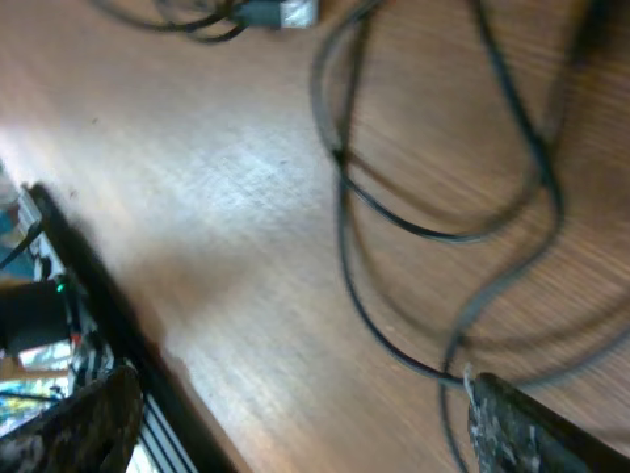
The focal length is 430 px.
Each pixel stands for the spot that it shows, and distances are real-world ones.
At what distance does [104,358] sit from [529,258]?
0.347 metres

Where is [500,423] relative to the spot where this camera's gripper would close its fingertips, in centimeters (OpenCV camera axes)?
(3.7, 0.1, -1.4)

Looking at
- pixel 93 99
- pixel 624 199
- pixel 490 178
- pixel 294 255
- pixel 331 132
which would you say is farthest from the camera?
pixel 93 99

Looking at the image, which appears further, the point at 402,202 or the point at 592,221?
the point at 402,202

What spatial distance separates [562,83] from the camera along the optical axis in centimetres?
13.6

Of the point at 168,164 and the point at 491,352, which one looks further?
the point at 168,164

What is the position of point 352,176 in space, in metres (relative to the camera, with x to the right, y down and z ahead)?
(0.017, -0.028, 0.197)

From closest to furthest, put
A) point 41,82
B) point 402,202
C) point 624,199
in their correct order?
1. point 624,199
2. point 402,202
3. point 41,82

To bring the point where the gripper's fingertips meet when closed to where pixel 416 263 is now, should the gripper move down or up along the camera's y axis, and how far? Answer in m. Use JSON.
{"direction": "up", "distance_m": 0.023}

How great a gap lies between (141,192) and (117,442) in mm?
288

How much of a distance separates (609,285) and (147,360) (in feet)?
1.113

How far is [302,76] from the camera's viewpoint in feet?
0.690

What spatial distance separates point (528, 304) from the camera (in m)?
0.151

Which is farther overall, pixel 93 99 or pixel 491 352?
pixel 93 99

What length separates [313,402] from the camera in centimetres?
23.3

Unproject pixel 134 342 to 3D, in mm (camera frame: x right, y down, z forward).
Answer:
(-159, 93, 372)

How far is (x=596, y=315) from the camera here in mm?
137

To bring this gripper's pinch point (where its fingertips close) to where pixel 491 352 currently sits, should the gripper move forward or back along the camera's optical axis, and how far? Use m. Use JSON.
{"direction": "forward", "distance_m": 0.067}

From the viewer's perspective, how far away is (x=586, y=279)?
0.138 metres

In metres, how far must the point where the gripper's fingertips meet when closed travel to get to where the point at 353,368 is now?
0.121

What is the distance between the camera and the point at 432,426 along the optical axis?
0.183m

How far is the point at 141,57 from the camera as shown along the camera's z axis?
12.46 inches

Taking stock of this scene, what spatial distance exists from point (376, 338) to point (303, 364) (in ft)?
0.184

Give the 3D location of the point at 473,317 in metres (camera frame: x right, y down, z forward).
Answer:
(0.061, 0.031, 0.165)

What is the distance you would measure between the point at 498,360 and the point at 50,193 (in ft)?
1.718

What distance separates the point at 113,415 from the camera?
0.082 metres

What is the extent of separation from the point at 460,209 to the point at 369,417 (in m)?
0.110
